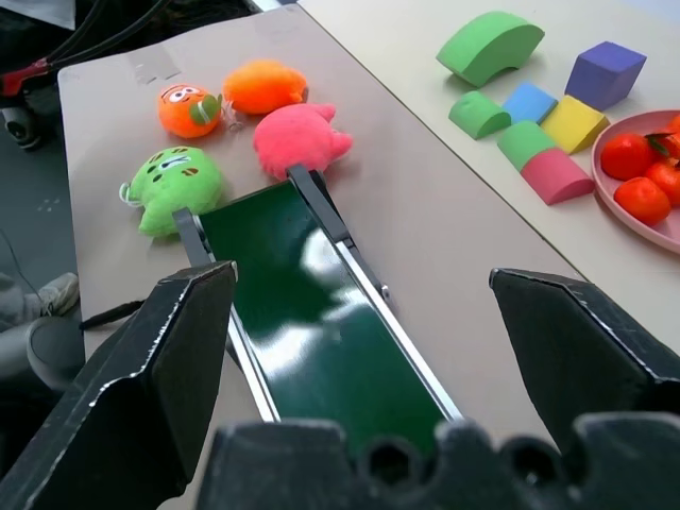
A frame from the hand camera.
- If I'm looking through this camera, how far away is the spot at column 128, row 156? Report lengths in millimeters. Just the number.
= 487
- Camera-to-spot at column 656, row 241 range? Report lengths in millimeters. Just the number.
= 345
- Between the spot at column 545, row 415 and the spot at column 538, row 67, which is at greater depth?
= spot at column 538, row 67
- quick q: the spot at column 538, row 329 farther from cam than the spot at column 279, row 211?
= No
- Estimate depth: the spot at column 205, row 159. Report lengths in millimeters. Just the number.
= 417
- Estimate the true distance between the spot at column 279, row 211 and the spot at column 128, row 156. Report lengths in millimeters. Just the number.
= 266
